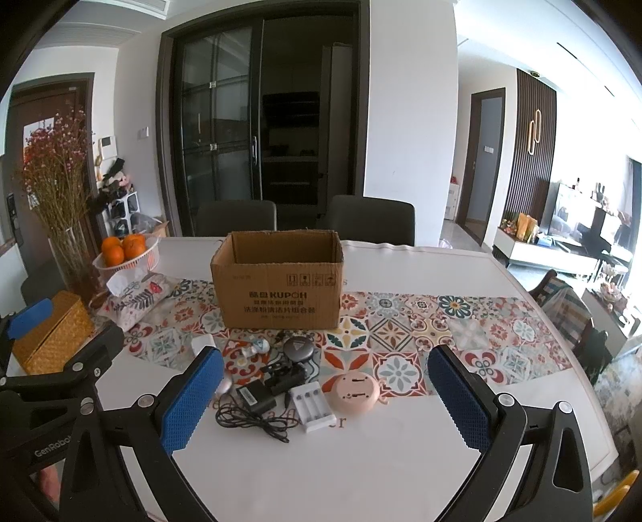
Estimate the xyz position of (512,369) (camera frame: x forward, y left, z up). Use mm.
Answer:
(372, -386, -190)

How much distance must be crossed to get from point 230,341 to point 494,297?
0.682m

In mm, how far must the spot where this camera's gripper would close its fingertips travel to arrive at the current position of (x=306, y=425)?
246

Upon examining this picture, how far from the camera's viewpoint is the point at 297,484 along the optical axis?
0.234 metres

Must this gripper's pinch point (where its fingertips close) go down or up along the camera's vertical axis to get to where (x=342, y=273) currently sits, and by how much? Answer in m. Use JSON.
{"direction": "up", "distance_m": 0.042}

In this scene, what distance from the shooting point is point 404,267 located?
0.717 meters

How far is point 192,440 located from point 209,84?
2.052 metres

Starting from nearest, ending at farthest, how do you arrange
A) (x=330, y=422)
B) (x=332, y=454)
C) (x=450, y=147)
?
(x=332, y=454), (x=330, y=422), (x=450, y=147)

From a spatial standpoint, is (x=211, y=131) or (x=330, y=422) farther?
(x=211, y=131)

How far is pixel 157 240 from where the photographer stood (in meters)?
0.687

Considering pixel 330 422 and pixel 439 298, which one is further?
pixel 439 298

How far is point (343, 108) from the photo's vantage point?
1.451 meters

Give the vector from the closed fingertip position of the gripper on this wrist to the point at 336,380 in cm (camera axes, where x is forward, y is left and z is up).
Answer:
(25.6, -1.8, -13.5)

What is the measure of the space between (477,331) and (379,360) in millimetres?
255

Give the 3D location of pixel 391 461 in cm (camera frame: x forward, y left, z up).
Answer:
(26.1, -9.1, -25.3)

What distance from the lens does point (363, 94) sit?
3.968ft

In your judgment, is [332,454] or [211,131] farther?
[211,131]

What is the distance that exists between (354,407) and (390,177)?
1498 mm

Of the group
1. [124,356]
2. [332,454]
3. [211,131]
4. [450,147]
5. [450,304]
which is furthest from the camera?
[211,131]

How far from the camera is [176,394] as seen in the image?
0.070 metres

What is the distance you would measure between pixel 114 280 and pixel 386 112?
5.232 ft

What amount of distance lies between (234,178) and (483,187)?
3547mm

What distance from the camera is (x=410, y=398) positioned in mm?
349

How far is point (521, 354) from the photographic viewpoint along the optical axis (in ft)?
1.314

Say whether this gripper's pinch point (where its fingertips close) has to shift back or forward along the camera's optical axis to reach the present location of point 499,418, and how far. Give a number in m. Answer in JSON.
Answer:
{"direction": "back", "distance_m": 0.073}

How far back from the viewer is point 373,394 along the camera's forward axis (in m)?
0.323

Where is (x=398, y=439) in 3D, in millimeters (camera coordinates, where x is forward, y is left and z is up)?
(290, -106, -236)
